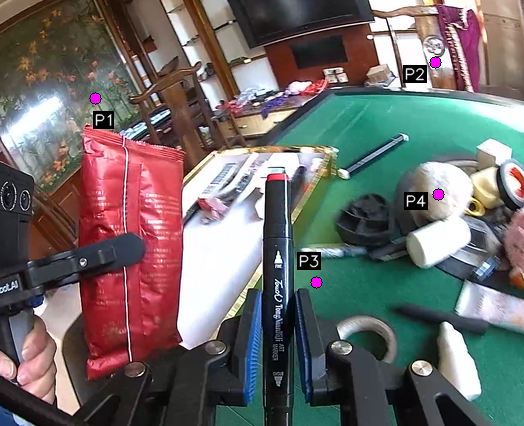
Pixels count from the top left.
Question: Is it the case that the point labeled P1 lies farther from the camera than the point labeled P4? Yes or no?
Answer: Yes.

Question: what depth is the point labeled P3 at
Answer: 246 mm.

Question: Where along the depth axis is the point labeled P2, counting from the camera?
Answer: 797 mm.

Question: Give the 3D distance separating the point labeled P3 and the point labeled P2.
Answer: 1127 mm.

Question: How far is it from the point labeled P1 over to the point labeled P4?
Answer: 3221 mm.

